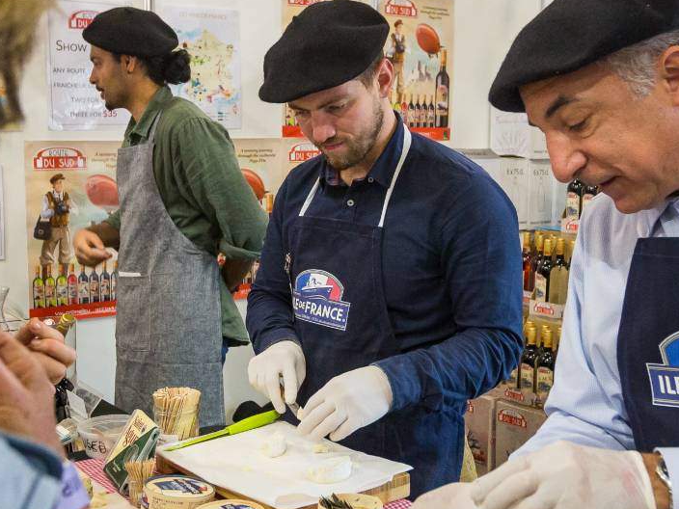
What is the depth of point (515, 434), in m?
5.04
